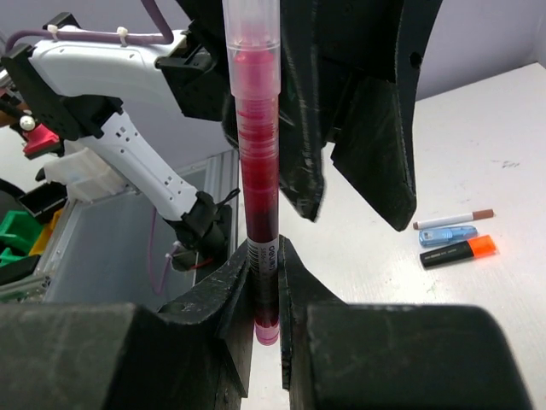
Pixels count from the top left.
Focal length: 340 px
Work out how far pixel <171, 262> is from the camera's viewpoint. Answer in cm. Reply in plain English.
Its depth is about 72.0 centimeters.
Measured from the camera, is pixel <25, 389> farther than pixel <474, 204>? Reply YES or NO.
NO
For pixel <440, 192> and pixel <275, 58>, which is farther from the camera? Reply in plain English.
Pixel <440, 192> is the farther one.
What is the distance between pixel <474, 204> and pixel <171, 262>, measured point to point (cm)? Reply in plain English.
Best guess: 59.7 centimeters.
